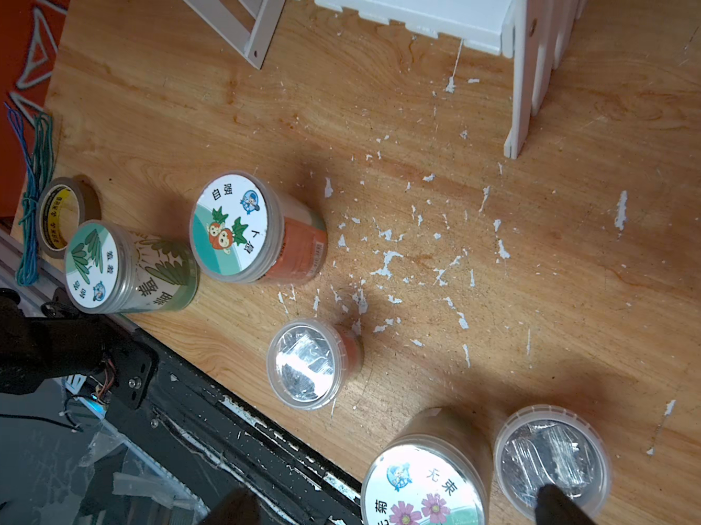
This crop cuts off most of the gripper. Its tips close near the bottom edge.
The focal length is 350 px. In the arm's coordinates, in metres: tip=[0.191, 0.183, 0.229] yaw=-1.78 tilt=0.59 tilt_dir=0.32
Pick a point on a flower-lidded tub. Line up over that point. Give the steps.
Flower-lidded tub: at (426, 484)
Where the gripper would land: (476, 379)
Offset right in the image ≈ -0.023 m
Offset up in the image ≈ -0.052 m
Image right, in the arm's axes = (cos(yaw), sin(yaw)) = (cos(-1.78), sin(-1.78)) = (-0.208, -0.978)
Image up, in the arm's axes = (-sin(yaw), cos(yaw)) = (0.978, -0.208)
Move = offset right × image right + offset up × image up = -0.023 × (-0.208, -0.978) + (-0.052) × (0.978, -0.208) = (-0.046, 0.033) m
Goal = tip + move = (0.191, 0.183) + (-0.046, 0.033) = (0.145, 0.216) m
Distance to move = √((-0.046)² + 0.033²) = 0.057 m
Lined up before moving (within 0.02 m)? 0.057 ≥ 0.02, so no
